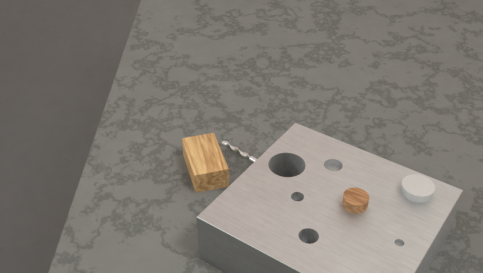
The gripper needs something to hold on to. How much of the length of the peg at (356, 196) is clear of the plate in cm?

1.0 cm

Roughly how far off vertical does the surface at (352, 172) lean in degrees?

90 deg

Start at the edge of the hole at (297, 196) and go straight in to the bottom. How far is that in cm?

1.1 cm

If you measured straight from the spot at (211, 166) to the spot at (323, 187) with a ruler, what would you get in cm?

13.2 cm

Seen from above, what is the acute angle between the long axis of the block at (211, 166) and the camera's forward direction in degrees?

16 deg

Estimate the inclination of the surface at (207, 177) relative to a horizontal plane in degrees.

90 deg

